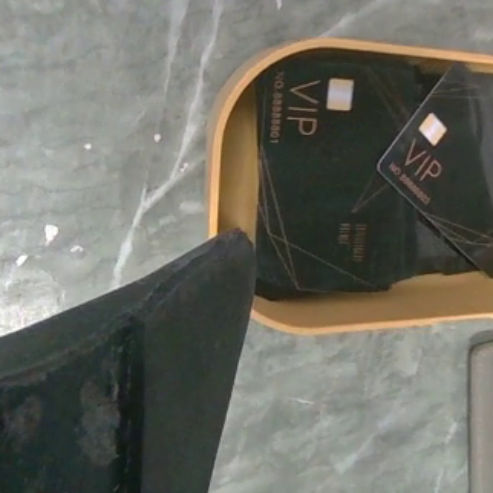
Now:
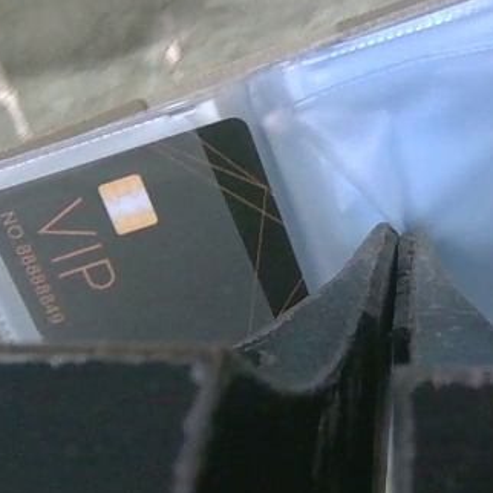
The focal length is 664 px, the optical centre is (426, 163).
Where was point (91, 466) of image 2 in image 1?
on the gripper
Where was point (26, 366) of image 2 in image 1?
on the gripper
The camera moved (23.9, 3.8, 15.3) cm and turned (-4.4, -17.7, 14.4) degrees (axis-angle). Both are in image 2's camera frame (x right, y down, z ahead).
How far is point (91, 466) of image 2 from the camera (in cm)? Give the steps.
Match in image 1: it moves with the camera, so can't triangulate
Depth by eye ≈ 3.1 cm
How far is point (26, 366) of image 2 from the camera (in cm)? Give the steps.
Match in image 1: it moves with the camera, so can't triangulate
Depth by eye ≈ 3.4 cm
